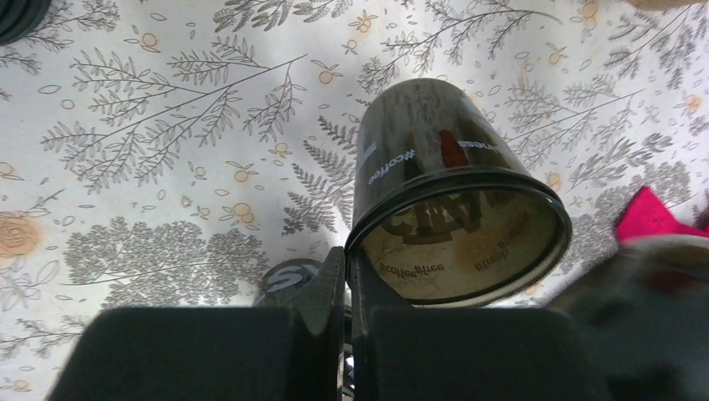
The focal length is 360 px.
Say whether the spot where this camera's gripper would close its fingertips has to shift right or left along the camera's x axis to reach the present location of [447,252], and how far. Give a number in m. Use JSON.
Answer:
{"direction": "right", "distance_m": 0.045}

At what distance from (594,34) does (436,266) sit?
9.59 inches

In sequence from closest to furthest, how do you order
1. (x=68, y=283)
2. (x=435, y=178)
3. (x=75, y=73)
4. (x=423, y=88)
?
(x=435, y=178) → (x=423, y=88) → (x=75, y=73) → (x=68, y=283)

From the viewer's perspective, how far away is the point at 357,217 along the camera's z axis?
137mm

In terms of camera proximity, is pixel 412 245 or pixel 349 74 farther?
pixel 349 74

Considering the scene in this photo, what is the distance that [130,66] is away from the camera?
215mm

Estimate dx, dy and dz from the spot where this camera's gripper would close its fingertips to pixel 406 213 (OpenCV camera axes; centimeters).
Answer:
(2.6, -1.5, 1.7)

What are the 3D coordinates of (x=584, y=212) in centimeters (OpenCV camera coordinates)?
(20.7, 0.7, 32.4)

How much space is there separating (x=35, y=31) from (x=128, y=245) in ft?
0.443

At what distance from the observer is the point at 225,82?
229 millimetres

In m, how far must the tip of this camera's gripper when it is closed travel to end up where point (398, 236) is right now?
0.027

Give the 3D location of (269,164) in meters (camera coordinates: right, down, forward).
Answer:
(-0.060, -0.028, 0.250)

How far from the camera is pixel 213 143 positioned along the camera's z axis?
238 mm

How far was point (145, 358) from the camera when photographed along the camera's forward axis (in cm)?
3.1

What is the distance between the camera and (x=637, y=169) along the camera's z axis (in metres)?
0.323

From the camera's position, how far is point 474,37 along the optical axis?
255mm

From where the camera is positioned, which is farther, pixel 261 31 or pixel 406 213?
pixel 261 31

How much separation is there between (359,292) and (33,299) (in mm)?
269

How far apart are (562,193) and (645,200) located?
92mm

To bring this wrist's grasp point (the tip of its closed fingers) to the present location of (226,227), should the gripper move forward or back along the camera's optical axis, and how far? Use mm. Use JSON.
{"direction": "forward", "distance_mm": 107}

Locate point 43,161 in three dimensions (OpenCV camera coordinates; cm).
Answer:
(-19.3, -2.6, 21.9)

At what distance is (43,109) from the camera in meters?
0.212

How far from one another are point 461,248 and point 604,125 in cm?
22.9

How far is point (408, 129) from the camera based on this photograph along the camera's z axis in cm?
14.7

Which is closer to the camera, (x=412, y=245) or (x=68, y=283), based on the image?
(x=412, y=245)

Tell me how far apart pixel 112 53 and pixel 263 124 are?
95 mm

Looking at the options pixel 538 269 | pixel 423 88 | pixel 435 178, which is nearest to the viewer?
pixel 435 178
